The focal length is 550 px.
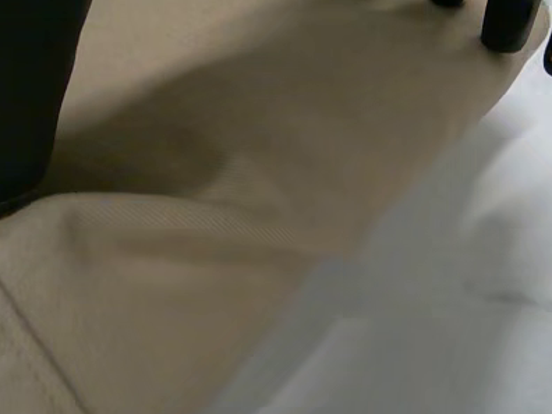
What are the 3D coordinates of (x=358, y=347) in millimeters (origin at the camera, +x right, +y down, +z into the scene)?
(23, 39, 151)

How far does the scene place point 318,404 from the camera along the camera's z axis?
0.137 m

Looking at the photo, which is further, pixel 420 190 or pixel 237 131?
pixel 420 190

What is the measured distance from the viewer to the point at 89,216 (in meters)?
0.113

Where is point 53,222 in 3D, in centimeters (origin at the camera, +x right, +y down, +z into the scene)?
(-4.3, 0.3, 11.1)

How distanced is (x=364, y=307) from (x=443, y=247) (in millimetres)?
42

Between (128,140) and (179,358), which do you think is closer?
(179,358)

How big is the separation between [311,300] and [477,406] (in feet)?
0.177

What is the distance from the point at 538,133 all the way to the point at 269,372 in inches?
7.27

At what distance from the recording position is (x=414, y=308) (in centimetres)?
16.3

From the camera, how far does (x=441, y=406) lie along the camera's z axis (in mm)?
141

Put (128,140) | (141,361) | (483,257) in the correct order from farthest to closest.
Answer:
(483,257) > (128,140) > (141,361)

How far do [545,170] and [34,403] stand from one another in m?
0.212

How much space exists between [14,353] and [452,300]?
12.1cm

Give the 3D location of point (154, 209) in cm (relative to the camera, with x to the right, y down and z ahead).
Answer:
(-2.5, 0.1, 11.7)

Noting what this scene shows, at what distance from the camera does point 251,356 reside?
13.7 centimetres

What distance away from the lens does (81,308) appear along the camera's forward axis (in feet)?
0.341

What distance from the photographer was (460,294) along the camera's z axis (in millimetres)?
170

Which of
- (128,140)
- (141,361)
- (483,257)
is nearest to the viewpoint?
(141,361)

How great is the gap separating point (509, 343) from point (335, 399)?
0.193 ft

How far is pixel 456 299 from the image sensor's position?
0.552ft

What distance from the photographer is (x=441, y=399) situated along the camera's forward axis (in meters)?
0.143

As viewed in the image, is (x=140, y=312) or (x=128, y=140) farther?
(x=128, y=140)
